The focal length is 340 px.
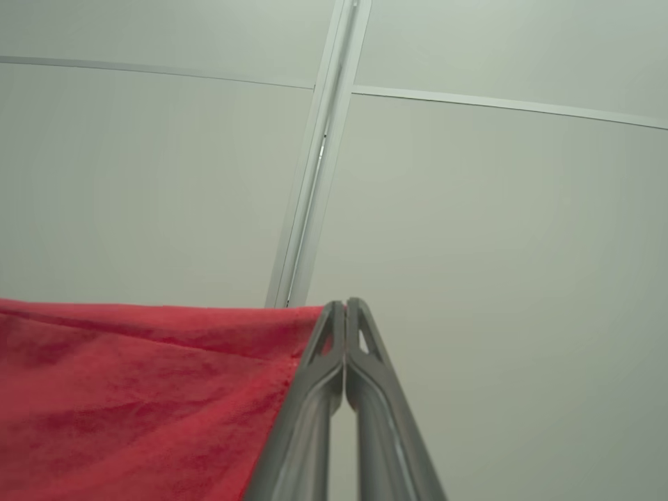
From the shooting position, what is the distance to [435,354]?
0.58 meters

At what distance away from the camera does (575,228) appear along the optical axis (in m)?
0.59

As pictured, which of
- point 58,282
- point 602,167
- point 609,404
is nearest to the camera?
point 609,404

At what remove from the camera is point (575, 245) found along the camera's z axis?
0.58m

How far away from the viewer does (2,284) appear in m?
0.73

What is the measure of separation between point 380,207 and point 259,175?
0.26 metres

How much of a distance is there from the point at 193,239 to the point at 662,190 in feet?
2.84

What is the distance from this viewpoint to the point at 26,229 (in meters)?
0.76

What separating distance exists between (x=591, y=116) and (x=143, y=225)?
894 millimetres

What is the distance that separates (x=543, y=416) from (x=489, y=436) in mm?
93

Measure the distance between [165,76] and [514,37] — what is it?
2.446ft

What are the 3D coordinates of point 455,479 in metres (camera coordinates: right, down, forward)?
(0.197, 0.372, 0.523)

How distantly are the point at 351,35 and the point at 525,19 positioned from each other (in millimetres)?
347

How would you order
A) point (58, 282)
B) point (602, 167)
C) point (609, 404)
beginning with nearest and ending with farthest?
point (609, 404) < point (602, 167) < point (58, 282)

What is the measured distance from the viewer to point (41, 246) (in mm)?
744

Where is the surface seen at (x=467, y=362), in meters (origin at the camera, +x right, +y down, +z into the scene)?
(0.226, 0.190, 0.565)

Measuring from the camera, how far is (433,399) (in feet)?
1.83

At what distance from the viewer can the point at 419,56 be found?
2.343 feet

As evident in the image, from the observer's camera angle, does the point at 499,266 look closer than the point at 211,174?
Yes

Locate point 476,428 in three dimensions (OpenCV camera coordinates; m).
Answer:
(0.234, 0.294, 0.538)

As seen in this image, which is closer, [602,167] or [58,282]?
[602,167]

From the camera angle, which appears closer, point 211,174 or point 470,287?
point 470,287

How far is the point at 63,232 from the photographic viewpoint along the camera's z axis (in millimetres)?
745
